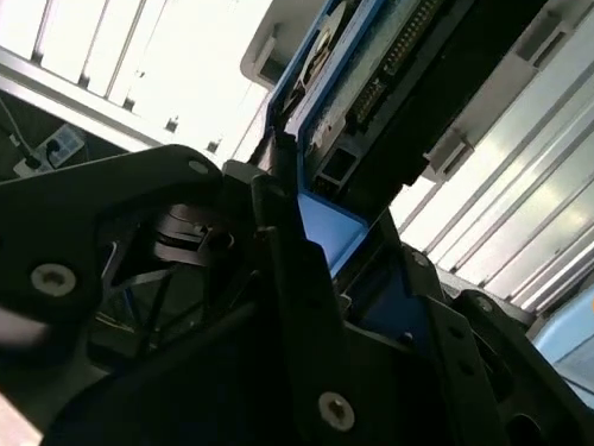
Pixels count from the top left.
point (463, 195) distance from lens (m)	0.450
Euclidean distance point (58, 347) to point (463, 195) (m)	0.434
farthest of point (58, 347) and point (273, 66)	point (273, 66)
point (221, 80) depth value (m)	0.390
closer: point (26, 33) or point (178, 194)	point (178, 194)
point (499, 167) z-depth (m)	0.433
